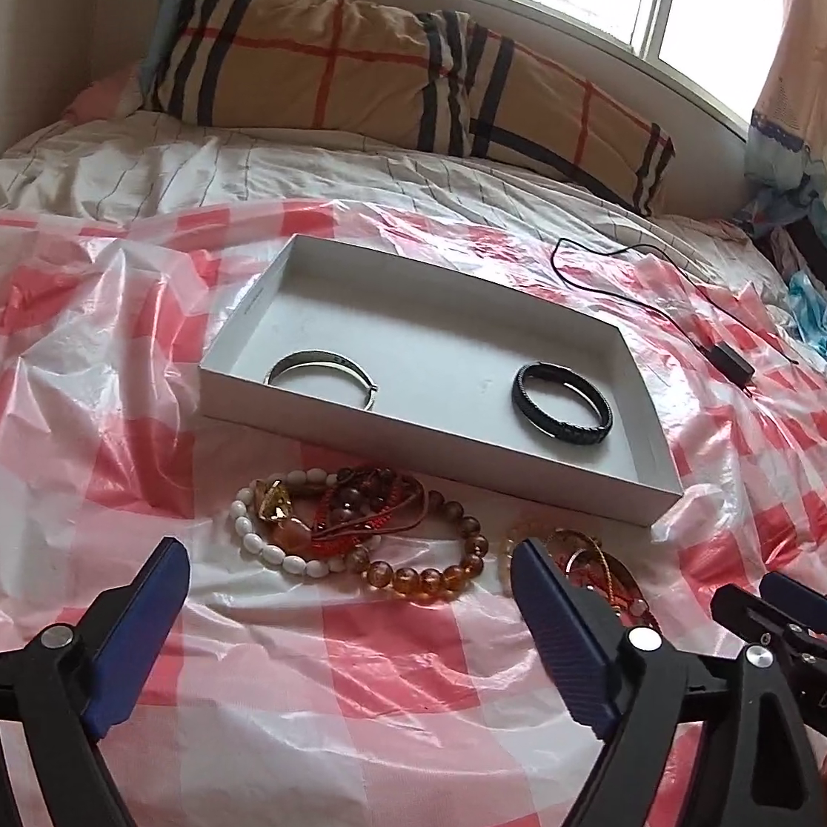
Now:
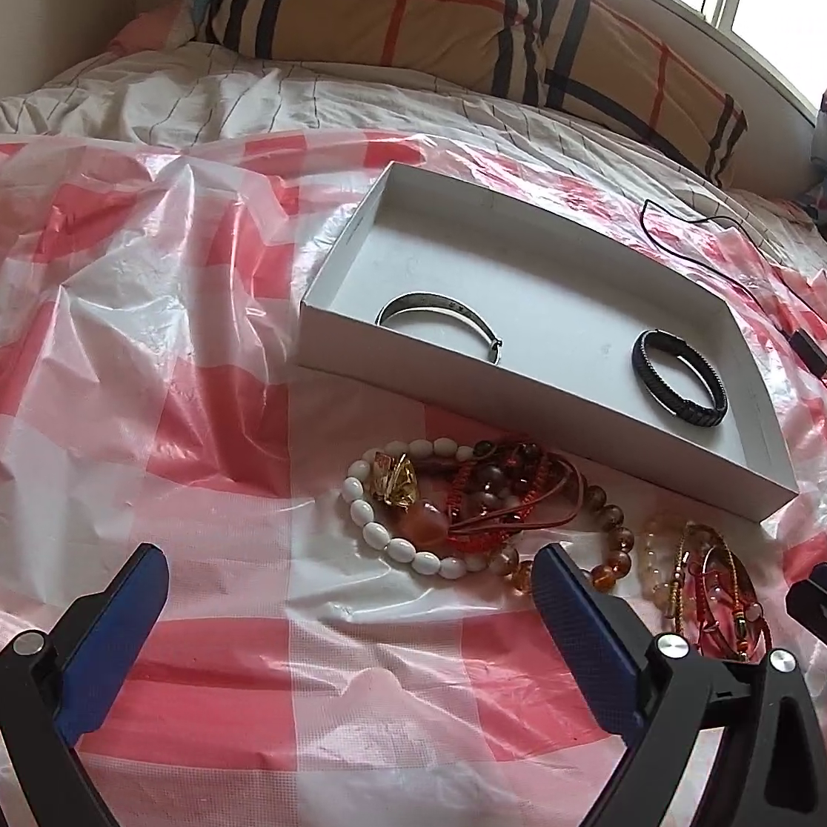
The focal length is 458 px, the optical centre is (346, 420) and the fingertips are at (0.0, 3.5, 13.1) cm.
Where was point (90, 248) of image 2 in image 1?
[42, 324]
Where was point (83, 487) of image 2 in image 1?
[37, 509]
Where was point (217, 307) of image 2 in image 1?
[140, 371]
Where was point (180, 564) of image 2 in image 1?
[108, 565]
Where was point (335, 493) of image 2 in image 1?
[225, 513]
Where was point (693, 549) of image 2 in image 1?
[563, 551]
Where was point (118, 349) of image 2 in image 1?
[64, 406]
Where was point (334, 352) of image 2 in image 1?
[229, 405]
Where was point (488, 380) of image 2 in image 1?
[355, 422]
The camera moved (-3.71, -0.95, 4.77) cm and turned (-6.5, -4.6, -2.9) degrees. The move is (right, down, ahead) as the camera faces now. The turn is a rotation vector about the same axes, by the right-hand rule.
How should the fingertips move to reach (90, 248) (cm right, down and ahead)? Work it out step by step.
Same point in image 1: (42, 324)
Lens distortion: too large to triangulate
Estimated depth ~ 18.6 cm
Right of the camera ~ -12.4 cm
Down from the camera ~ -8.4 cm
Offset = (right, down, depth) - fingertips = (-12.4, -8.4, 18.6) - (0.0, 3.5, 13.1) = (-12.4, -11.9, 5.5) cm
Between the fingers? no
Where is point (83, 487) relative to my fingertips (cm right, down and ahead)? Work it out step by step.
Same point in image 1: (37, 509)
Lens distortion: too large to triangulate
Estimated depth ~ 14.0 cm
Right of the camera ~ -9.2 cm
Down from the camera ~ 2.3 cm
Offset = (right, down, depth) - fingertips = (-9.2, 2.3, 14.0) - (0.0, 3.5, 13.1) = (-9.2, -1.2, 0.9) cm
Between the fingers? no
